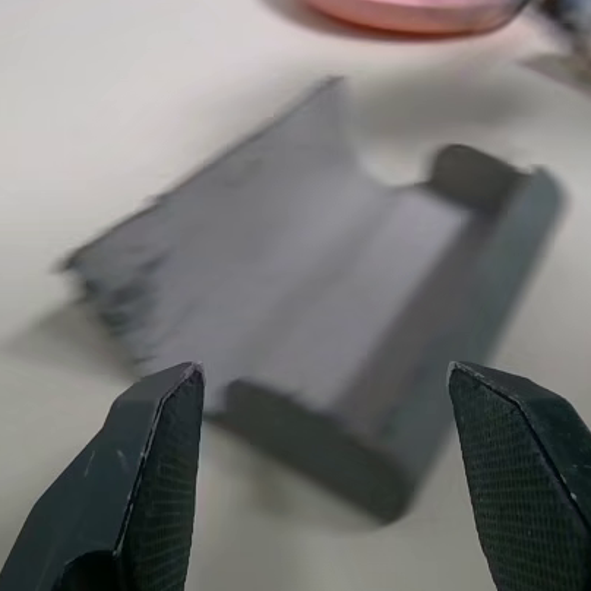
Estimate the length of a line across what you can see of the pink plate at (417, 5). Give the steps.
Real size ≈ 14.3 cm
Endpoints: (313, 5), (512, 5)
Size in pixels = 512 - 313 = 199 px
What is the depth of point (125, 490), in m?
0.065
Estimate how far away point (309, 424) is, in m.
0.142
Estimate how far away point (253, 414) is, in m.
0.154
